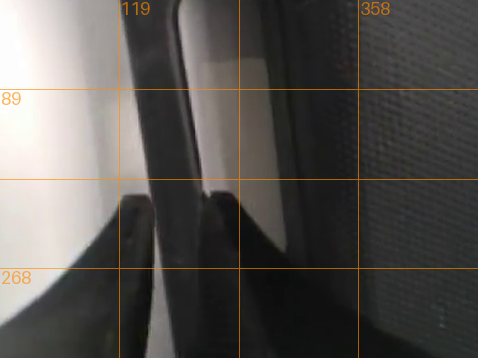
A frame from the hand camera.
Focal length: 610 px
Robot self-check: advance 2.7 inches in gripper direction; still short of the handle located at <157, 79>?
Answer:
Nope
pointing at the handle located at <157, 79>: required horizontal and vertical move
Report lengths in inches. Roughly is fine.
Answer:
Left 0 inches; up 1 inch
